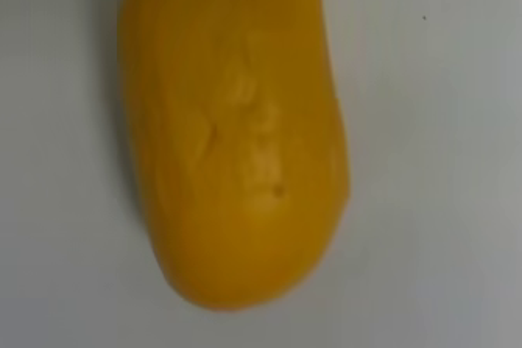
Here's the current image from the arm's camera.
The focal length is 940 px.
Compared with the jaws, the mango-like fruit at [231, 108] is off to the left.
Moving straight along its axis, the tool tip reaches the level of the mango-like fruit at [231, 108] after 0.114m.
